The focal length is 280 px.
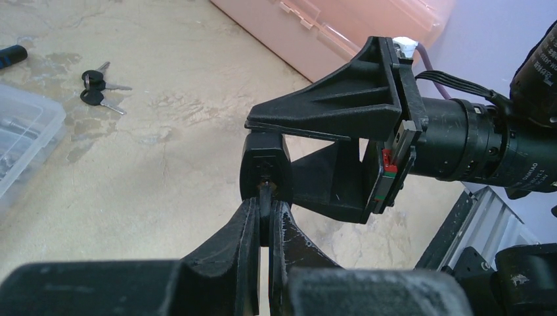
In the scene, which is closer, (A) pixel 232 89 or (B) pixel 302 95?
(B) pixel 302 95

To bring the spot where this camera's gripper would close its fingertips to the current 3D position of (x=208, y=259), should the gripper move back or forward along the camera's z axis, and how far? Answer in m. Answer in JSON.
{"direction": "back", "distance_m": 0.074}

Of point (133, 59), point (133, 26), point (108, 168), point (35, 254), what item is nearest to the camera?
point (35, 254)

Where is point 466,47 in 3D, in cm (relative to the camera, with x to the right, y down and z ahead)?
(35.2, -21.5, 53.4)

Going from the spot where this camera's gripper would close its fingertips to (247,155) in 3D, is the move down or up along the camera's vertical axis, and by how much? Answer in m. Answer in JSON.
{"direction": "up", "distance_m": 0.027}

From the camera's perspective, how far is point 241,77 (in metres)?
0.490

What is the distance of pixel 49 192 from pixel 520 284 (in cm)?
52.4

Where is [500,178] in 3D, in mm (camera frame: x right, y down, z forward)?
(143, 12, 182)

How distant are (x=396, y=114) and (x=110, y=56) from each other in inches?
16.57

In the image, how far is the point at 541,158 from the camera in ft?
0.564

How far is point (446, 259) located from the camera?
1.494 ft

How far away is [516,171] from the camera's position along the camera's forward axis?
17.7 centimetres

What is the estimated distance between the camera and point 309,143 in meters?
0.469

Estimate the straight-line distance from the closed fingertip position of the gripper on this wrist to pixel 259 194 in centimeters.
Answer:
1.1

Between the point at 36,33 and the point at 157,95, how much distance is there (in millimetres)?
172

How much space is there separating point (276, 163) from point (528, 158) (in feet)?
0.516

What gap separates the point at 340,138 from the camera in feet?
0.521

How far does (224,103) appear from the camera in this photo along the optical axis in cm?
44.2

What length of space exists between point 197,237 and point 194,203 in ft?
0.138

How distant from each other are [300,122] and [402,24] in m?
0.357

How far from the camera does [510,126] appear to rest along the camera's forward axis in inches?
6.88

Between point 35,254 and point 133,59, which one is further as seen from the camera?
point 133,59

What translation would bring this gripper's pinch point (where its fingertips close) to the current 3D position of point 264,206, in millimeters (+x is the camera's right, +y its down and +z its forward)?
(-1, -2, -13)

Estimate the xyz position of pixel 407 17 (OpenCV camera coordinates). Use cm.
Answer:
(18.1, -20.7, 40.6)

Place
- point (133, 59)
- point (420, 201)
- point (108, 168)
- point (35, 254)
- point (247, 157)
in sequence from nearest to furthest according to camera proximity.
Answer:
point (247, 157) → point (35, 254) → point (108, 168) → point (133, 59) → point (420, 201)

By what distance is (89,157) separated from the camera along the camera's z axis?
31.8 centimetres

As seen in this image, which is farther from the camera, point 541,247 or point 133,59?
point 133,59
